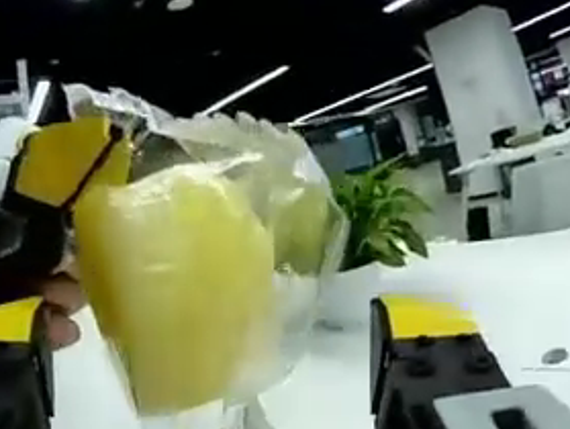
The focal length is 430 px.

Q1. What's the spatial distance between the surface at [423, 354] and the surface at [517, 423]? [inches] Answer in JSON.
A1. {"result_in": 1.2}

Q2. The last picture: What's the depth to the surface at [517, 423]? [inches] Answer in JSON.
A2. {"result_in": 2.5}

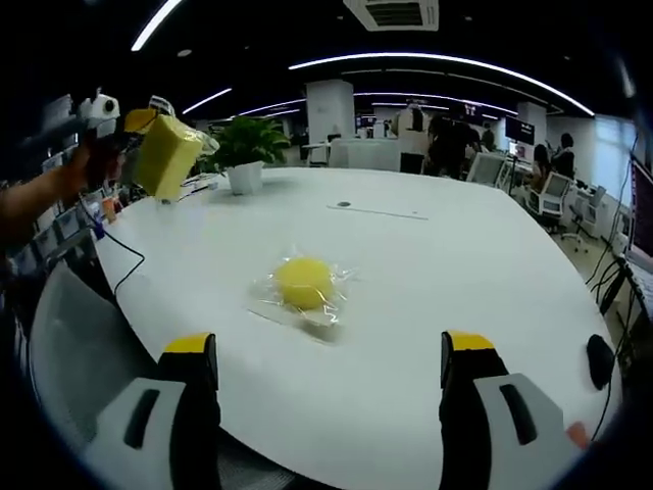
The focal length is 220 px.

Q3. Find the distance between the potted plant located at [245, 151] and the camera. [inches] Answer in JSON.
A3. {"result_in": 28.5}

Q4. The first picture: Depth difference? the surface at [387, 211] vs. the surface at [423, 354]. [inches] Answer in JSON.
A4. {"result_in": 28.3}

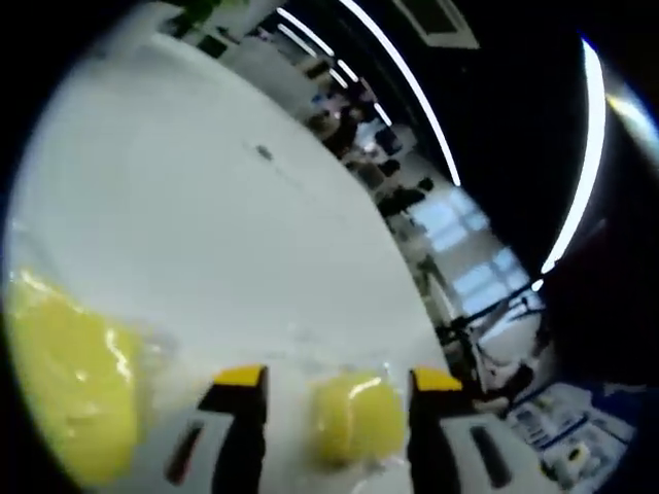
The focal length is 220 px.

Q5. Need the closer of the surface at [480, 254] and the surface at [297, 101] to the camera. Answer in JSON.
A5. {"result": "surface at [297, 101]"}

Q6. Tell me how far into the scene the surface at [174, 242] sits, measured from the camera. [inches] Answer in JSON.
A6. {"result_in": 4.5}

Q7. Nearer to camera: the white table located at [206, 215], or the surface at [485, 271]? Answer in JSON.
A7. {"result": "white table located at [206, 215]"}

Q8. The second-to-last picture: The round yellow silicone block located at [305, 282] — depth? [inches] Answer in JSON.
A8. {"result_in": 10.8}

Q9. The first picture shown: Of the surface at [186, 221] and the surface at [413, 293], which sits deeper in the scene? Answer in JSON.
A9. {"result": "surface at [413, 293]"}

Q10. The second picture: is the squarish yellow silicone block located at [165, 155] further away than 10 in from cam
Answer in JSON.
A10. {"result": false}

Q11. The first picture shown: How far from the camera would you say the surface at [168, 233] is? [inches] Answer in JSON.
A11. {"result_in": 3.9}

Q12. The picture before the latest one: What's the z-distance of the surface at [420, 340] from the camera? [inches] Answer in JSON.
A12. {"result_in": 8.6}

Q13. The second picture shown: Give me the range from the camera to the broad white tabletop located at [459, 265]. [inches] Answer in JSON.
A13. {"result_in": 13.1}

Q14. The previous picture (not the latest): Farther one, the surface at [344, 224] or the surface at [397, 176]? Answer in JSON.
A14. {"result": "surface at [397, 176]"}

